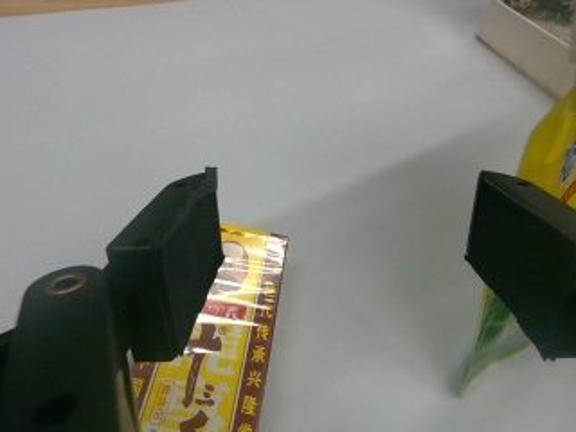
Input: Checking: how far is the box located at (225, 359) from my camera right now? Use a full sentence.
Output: The z-distance from the camera to the box located at (225, 359) is 17.4cm.
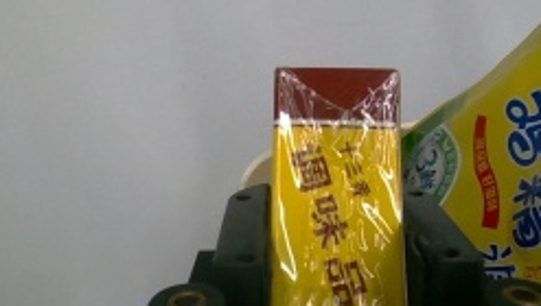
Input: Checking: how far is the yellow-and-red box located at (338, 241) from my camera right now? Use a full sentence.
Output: The z-distance from the camera to the yellow-and-red box located at (338, 241) is 8.8cm.
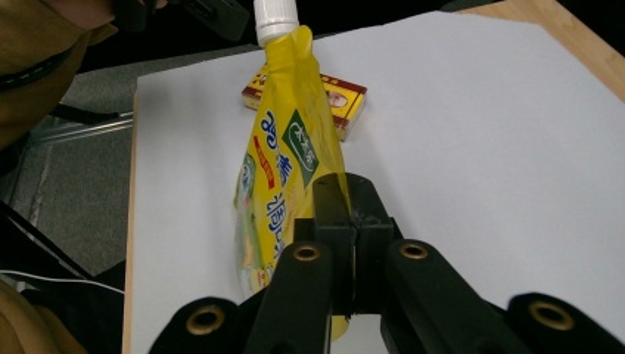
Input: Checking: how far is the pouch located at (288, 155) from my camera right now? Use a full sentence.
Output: The z-distance from the camera to the pouch located at (288, 155) is 13.4cm.
